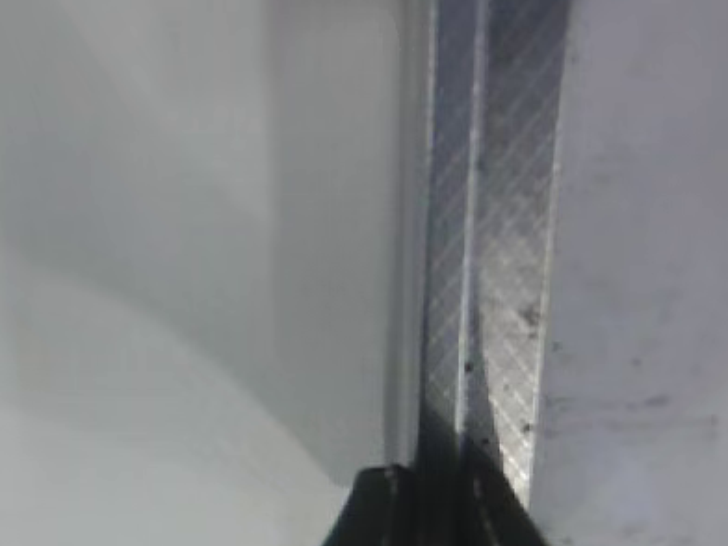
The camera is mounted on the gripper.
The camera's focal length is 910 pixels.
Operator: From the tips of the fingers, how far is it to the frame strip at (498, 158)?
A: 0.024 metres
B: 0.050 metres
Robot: B
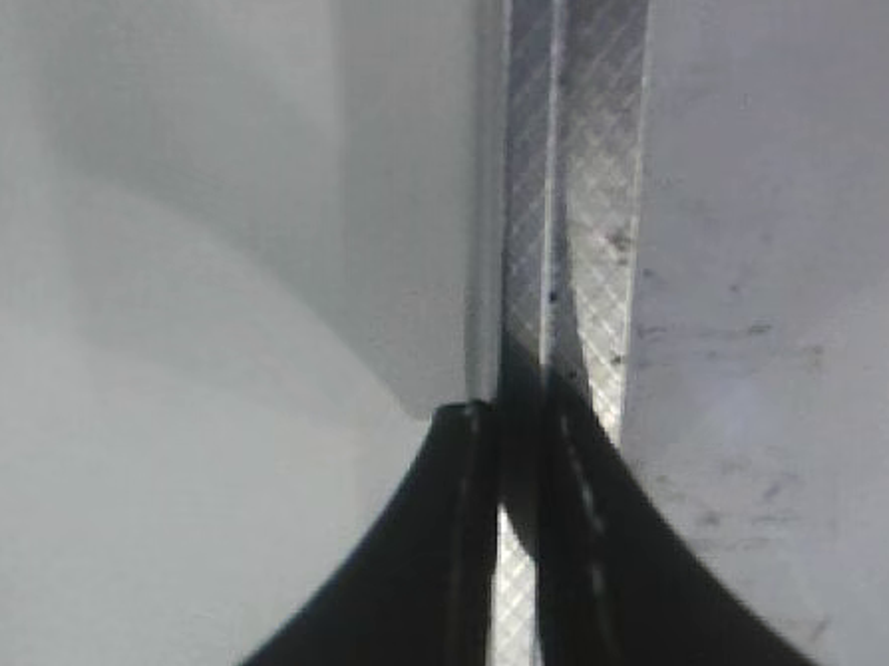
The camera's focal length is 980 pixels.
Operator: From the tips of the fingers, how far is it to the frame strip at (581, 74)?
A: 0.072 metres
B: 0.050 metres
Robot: B
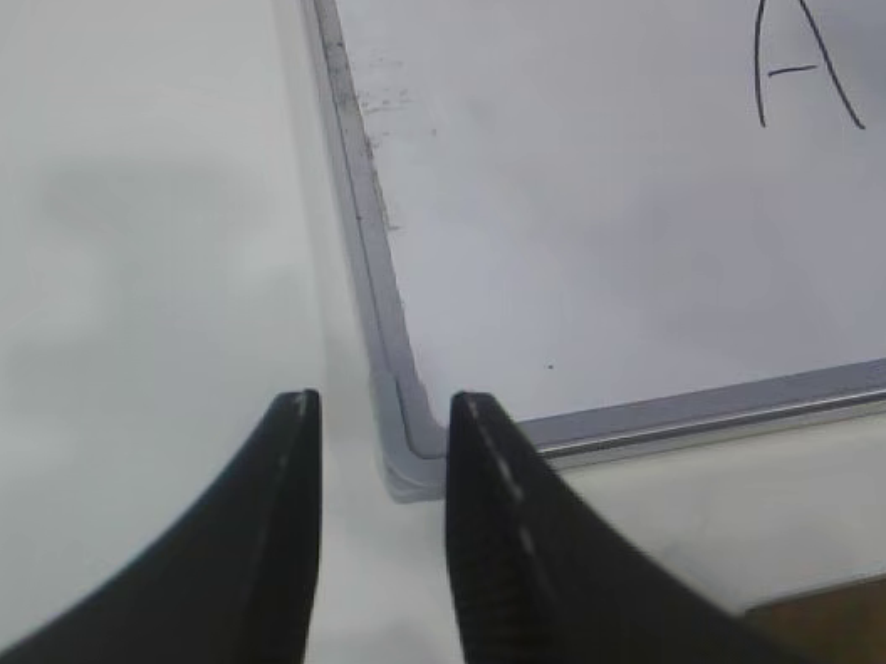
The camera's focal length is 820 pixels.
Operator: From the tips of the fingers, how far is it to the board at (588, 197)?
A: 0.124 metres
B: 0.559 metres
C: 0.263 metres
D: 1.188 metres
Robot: C
